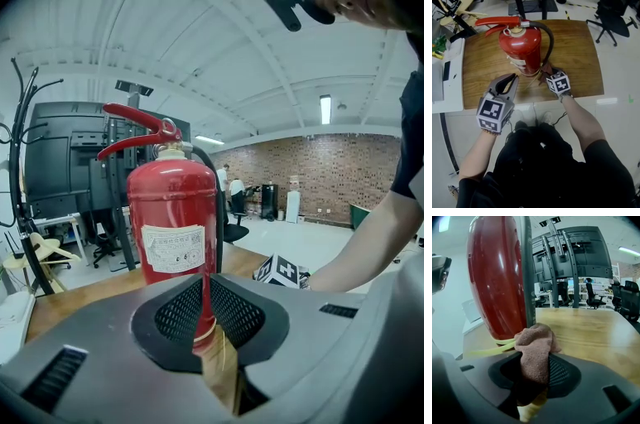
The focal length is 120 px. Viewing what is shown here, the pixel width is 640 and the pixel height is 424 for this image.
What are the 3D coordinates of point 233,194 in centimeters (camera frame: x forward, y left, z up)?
(363.3, -64.8, 50.0)

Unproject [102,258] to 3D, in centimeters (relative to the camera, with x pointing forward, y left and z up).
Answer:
(160.8, 180.8, -80.8)

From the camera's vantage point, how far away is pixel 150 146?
0.643 metres

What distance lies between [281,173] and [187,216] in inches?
160.02

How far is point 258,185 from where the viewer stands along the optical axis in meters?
3.952

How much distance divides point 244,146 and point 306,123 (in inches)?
83.48

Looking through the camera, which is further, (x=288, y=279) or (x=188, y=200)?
(x=288, y=279)

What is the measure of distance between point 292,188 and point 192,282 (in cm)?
402.5

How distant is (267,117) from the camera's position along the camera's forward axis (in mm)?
2689

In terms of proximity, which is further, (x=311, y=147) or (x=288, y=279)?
(x=311, y=147)

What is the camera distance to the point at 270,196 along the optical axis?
3.500 metres

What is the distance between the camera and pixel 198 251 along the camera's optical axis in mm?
149

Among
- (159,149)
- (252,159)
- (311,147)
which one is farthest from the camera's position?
(252,159)

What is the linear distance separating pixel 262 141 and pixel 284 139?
27.66 inches

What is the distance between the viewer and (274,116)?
260.8 cm

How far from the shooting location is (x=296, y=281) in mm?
196

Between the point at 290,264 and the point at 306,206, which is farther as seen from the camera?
the point at 306,206

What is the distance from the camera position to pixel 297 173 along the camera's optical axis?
3.100 m

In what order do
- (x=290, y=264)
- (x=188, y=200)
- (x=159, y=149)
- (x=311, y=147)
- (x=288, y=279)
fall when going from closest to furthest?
(x=188, y=200) → (x=159, y=149) → (x=288, y=279) → (x=290, y=264) → (x=311, y=147)

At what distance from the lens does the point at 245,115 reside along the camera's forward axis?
8.958 feet

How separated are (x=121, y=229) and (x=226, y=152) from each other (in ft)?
15.537

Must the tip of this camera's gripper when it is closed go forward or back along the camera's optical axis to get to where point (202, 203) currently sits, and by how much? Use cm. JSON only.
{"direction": "forward", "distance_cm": 2.9}

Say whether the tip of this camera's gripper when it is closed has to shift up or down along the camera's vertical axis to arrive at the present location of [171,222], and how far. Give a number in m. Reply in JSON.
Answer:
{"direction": "up", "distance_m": 0.038}

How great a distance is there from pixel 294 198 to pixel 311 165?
3.361 feet

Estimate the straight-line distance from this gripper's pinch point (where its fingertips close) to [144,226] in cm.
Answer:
8.5

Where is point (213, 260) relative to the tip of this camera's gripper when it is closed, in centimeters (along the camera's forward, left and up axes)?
(6.9, 0.0, -2.4)

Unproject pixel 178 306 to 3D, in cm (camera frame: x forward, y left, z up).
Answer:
(7.1, 2.2, -6.3)
